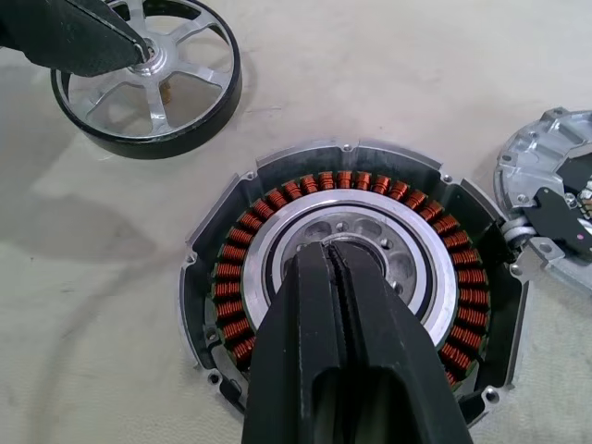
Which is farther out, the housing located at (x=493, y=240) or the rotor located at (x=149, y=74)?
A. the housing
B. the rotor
B. the rotor
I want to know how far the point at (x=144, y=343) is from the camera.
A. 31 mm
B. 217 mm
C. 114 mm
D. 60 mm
C. 114 mm
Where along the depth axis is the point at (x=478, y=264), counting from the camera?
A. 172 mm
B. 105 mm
B. 105 mm
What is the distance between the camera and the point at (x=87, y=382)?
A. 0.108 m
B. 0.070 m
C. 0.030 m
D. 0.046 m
A. 0.108 m
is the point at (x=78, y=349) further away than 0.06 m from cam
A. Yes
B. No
A. Yes
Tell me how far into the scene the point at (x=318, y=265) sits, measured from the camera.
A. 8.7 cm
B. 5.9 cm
A. 8.7 cm
